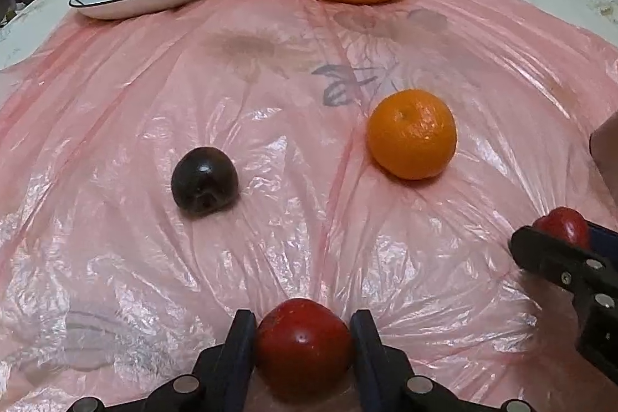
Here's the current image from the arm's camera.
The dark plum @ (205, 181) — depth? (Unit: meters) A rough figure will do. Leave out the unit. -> 0.13
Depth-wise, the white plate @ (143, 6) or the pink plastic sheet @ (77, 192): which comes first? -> pink plastic sheet
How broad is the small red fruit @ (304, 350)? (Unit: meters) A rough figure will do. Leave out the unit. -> 0.03
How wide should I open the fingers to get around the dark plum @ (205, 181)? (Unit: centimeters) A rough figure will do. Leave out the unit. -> 3
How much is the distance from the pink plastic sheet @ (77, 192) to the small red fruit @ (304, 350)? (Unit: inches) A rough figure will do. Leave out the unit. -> 5
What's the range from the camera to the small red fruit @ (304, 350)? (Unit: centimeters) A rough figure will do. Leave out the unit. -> 10
